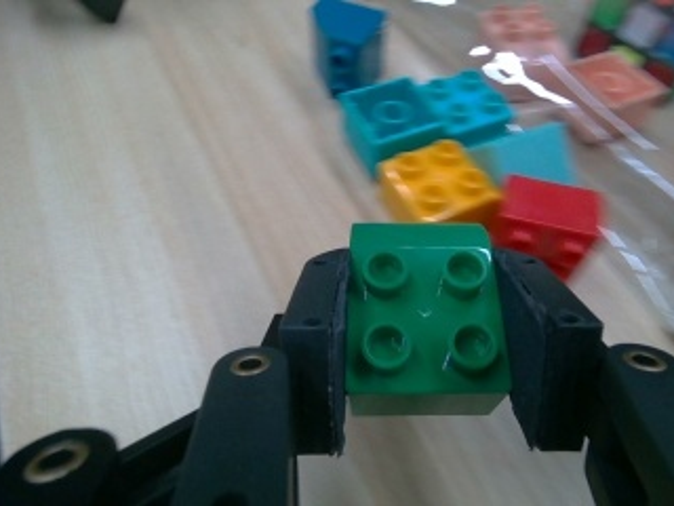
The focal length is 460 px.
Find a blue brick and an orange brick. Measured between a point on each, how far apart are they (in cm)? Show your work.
Blue brick: at (352, 43), depth ≈ 18.6 cm
Orange brick: at (439, 178), depth ≈ 16.3 cm
Difference in the image plane ≈ 6.7 cm
Depth difference = 18.6 − 16.3 = 2.3 cm
Straight-line distance = √(difference in the image plane² + depth difference²) = √(6.7² + 2.3²) = 7.1 cm
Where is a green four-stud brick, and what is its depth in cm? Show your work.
Location: (426, 317)
Edge pixels: (428, 224), (428, 414)
Span in the image = 414 − 224 = 190 px
Real span ≈ 4.1 cm
Depth = focal length × real span ÷ span in the image = 460 × 4.1 ÷ 190 = 9.9 cm
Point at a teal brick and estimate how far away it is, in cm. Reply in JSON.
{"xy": [426, 110], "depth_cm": 18.0}
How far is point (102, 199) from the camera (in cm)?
17.2
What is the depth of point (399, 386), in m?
0.085
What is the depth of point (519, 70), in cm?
21.1
